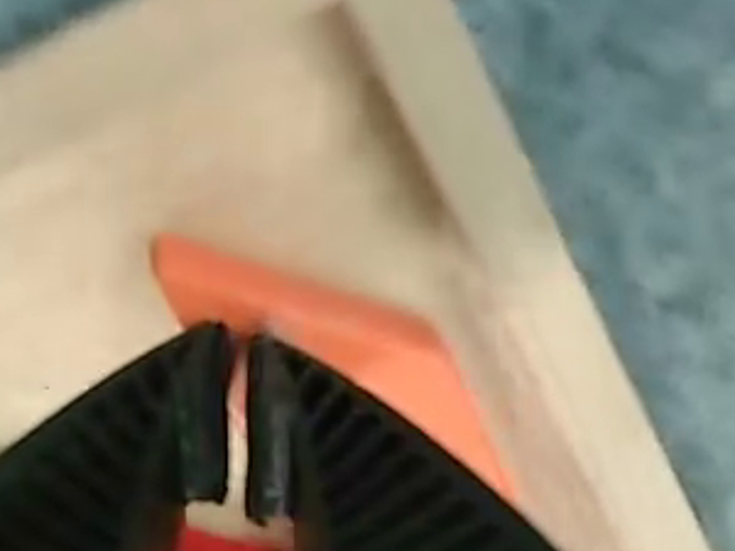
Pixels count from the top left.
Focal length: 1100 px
What's the distance from my viewpoint to the spot at (613, 348), in cm?
Answer: I'd estimate 13.9 cm.
Tell me the distance from the viewpoint to the spot at (287, 295). In cm, please.
Answer: Approximately 12.5 cm.
How far does the camera sit from the spot at (483, 275), in cm?
Answer: It's 12.4 cm away.
